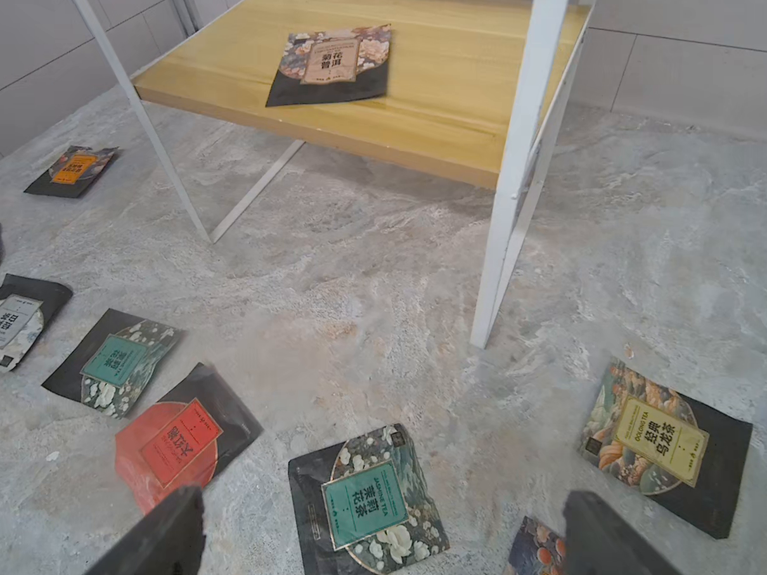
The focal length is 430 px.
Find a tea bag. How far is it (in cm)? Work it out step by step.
Pixel: (331, 62)
Endpoints: (276, 71), (388, 60)
Span in the image = √((388 − 276)² + (71 − 60)²) = 113 px
True span ≈ 8.1 cm
Depth = focal length × true span ÷ span in the image = 430 × 8.1 ÷ 113 = 30.8 cm
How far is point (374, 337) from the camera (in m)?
0.360
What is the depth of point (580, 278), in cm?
37.4
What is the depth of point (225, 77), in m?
0.311
